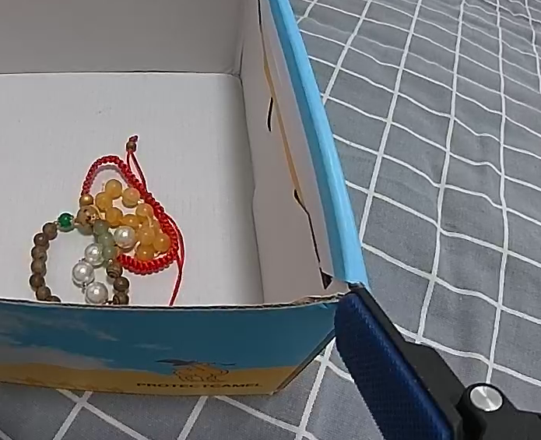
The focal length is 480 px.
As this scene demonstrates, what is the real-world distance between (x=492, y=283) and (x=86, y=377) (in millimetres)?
232

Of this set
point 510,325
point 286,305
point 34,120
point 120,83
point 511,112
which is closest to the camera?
point 286,305

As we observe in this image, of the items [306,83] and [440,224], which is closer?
[306,83]

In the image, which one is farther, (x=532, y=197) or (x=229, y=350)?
(x=532, y=197)

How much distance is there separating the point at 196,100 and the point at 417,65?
204mm

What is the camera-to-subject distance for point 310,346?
15.7 cm

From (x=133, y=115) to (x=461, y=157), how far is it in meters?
0.233

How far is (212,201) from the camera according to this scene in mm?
275

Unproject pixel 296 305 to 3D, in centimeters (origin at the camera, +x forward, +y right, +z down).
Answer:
(12.7, 0.7, 2.3)

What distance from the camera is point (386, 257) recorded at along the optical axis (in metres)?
0.271

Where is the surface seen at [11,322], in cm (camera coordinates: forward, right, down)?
(12.4, -7.4, 3.2)

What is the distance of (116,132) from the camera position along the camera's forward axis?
290mm

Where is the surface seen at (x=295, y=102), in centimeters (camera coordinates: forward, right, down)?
(17.3, 1.0, -4.2)

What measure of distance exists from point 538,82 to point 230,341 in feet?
1.442

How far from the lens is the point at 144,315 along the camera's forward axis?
0.122 meters

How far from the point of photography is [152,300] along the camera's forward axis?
0.235 meters

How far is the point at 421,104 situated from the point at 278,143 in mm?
196

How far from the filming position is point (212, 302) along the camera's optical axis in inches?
9.53

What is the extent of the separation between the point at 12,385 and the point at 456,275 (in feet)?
0.814

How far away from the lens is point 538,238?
0.973 feet

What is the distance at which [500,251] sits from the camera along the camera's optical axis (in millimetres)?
285

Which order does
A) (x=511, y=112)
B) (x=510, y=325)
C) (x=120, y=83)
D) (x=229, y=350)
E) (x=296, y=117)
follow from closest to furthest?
(x=229, y=350) < (x=296, y=117) < (x=510, y=325) < (x=120, y=83) < (x=511, y=112)

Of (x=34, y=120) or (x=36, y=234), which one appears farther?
(x=34, y=120)
